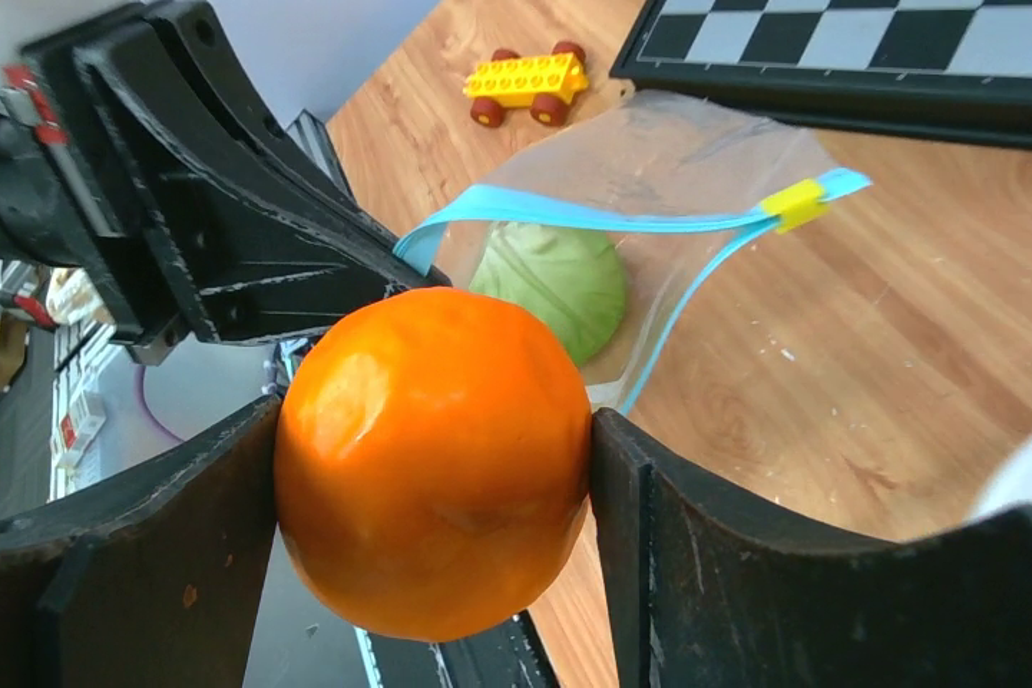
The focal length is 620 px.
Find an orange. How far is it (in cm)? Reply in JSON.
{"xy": [432, 443], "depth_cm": 11.3}
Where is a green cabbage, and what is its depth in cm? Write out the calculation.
Position in the image: (551, 268)
Opposite edges: (490, 229), (621, 319)
Size in the image = √((621 - 490)² + (319 - 229)²) = 159 px
Physical size ≈ 9.6 cm
Distance from the camera = focal length · physical size / size in the image = 620 · 9.6 / 159 = 37.4 cm
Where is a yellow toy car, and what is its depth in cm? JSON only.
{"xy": [512, 82], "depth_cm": 49.5}
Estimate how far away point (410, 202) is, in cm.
56.9
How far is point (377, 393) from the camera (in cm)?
11.6
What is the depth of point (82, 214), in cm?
17.3
